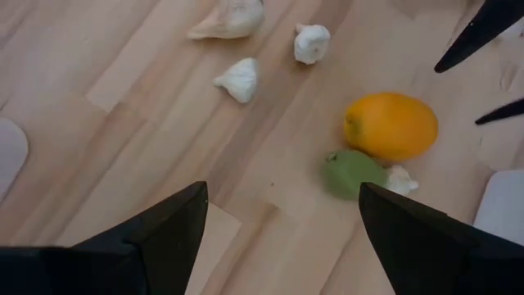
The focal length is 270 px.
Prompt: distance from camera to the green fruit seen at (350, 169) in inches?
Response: about 8.2 inches

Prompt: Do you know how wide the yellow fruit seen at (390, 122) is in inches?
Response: about 2.9 inches

